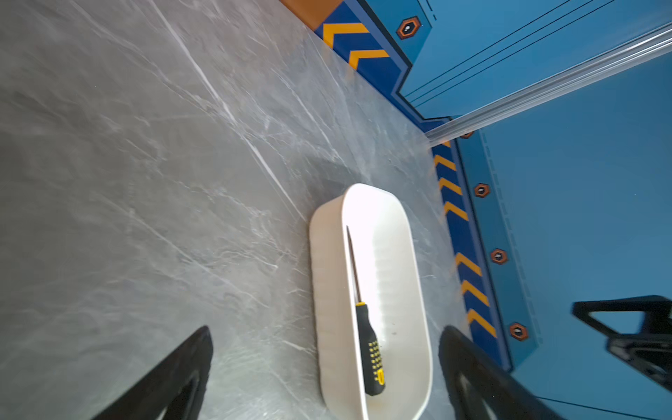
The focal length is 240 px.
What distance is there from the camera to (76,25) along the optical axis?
6.36 inches

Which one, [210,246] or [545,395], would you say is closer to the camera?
[210,246]

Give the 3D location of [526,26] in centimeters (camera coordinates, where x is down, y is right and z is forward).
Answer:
(-35.5, 41.8, 49.7)

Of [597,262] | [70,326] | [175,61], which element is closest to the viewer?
[70,326]

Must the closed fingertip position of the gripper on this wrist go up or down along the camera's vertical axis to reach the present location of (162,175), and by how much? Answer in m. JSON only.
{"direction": "up", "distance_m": 0.073}

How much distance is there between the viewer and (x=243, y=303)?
8.09 inches

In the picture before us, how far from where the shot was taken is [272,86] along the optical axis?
11.52 inches

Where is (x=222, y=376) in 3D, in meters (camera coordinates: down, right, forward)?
(0.122, -0.082, 0.181)

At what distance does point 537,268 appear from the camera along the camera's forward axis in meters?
0.67

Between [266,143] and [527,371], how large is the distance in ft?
2.96

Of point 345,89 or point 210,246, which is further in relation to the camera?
point 345,89

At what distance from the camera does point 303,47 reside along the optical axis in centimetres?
36.1

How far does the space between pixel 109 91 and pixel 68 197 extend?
77mm

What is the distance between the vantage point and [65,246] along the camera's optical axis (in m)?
0.14

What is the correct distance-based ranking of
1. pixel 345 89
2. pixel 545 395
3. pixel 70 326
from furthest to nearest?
pixel 545 395, pixel 345 89, pixel 70 326

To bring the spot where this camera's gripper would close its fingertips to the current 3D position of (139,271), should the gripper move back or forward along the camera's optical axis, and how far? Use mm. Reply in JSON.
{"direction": "forward", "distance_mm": 64}

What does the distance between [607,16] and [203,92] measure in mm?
809

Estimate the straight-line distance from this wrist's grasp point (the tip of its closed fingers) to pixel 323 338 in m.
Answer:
0.17

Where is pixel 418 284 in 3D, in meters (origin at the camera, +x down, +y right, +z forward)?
(0.104, 0.126, 0.336)

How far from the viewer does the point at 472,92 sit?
68.0cm

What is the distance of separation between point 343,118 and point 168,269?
12.96 inches

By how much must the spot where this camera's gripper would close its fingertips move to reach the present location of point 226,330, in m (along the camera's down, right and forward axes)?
(0.043, -0.082, 0.097)

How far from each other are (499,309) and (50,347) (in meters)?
0.92

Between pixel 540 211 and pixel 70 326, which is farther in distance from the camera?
pixel 540 211

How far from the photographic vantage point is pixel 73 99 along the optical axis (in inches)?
5.99

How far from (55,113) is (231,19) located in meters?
0.20

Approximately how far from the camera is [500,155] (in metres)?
0.74
